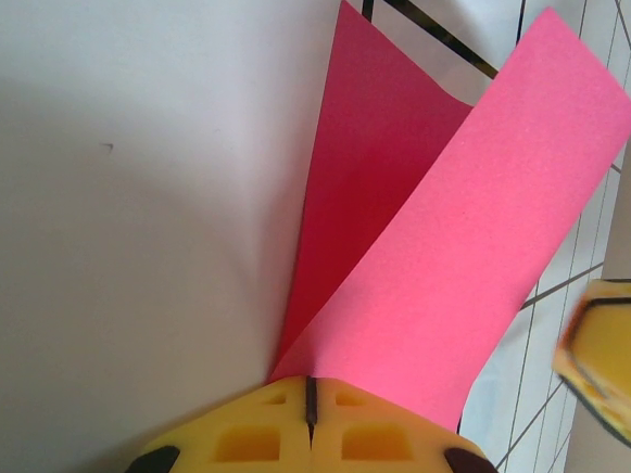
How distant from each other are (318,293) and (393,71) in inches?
2.19

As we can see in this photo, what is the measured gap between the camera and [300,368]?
9.3 centimetres

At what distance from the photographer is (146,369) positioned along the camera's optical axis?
0.217 ft

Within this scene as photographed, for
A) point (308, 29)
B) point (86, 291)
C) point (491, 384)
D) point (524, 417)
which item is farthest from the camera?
point (524, 417)

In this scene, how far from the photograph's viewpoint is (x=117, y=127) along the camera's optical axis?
58 millimetres

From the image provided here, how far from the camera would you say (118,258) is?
60 millimetres

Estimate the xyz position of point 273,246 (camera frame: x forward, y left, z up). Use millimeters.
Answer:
(83, 8, -2)

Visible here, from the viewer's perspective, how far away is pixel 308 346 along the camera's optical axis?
0.093 meters

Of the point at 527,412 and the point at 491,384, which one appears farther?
the point at 527,412

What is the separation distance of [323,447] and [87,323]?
0.126 feet

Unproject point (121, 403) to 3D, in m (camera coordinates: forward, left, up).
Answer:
(0.064, 0.030, -0.025)

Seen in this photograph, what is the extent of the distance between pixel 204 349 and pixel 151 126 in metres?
0.038

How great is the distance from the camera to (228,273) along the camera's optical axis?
7.6 cm

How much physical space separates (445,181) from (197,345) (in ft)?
0.281

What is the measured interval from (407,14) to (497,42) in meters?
0.064

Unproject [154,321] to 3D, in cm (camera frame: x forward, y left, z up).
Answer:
(6.6, 2.5, -1.3)

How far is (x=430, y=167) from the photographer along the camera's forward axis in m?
0.124

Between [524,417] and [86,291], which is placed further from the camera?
[524,417]

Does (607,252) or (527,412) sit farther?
(607,252)

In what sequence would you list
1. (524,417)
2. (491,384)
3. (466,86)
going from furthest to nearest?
1. (524,417)
2. (491,384)
3. (466,86)

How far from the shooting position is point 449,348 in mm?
143

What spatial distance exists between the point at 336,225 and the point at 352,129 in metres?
0.021

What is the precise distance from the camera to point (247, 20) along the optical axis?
2.79 inches
